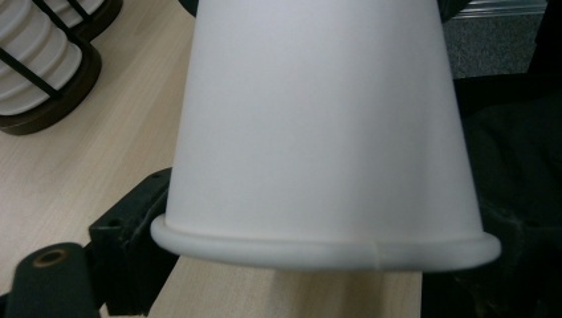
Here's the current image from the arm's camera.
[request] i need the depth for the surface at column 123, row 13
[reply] 297 mm
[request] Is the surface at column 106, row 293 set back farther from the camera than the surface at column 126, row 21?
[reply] nope
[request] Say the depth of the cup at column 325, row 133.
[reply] 51 mm
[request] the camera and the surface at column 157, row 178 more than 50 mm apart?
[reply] yep
